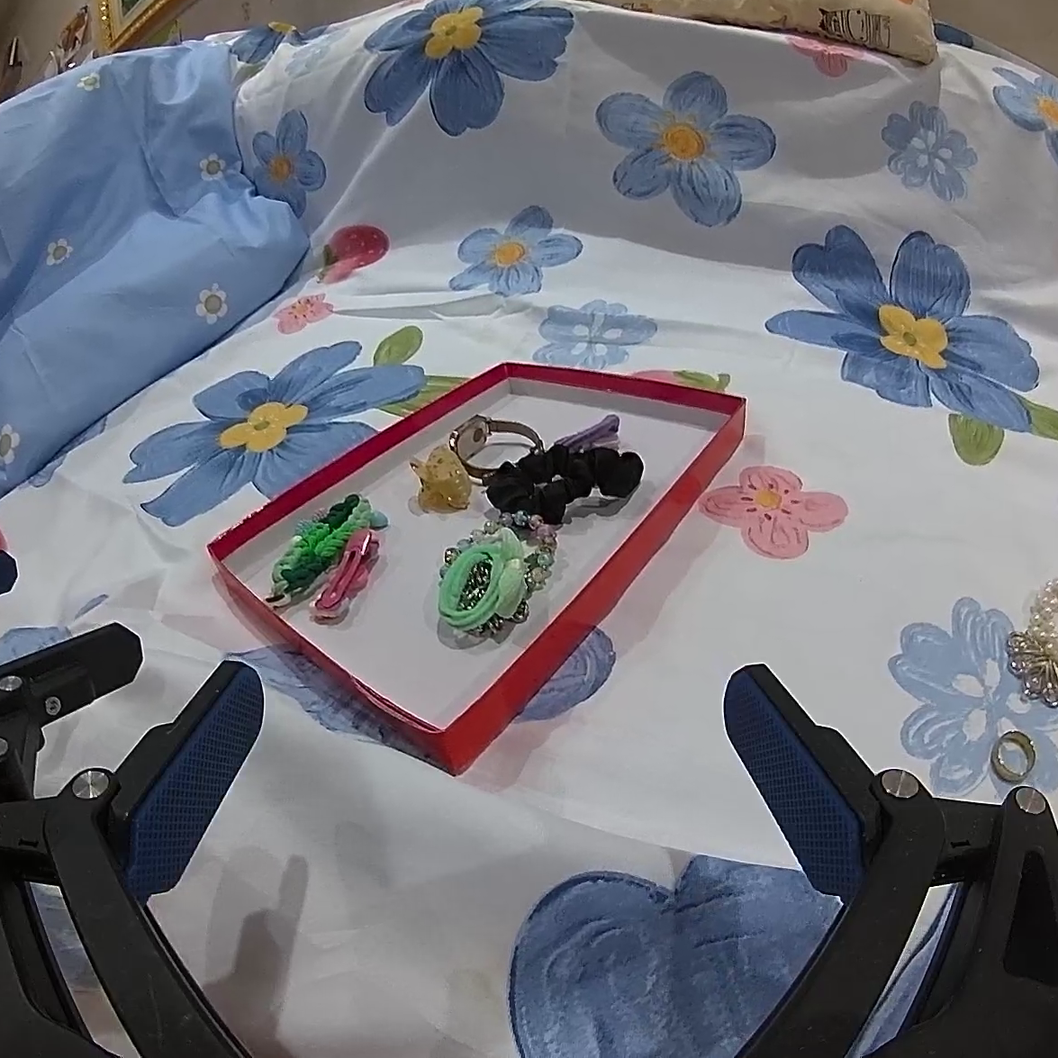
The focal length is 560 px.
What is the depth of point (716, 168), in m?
0.445
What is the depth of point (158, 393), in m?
0.553
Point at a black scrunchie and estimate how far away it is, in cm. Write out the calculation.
Location: (540, 483)
Endpoints: (494, 506), (637, 455)
Size in the image = sqrt((637 - 494)**2 + (506 - 455)**2) = 152 px
True size ~ 8.6 cm
Distance from the camera = focal length * true size / size in the image = 560 * 8.6 / 152 = 31.7 cm
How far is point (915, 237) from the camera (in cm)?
38.2
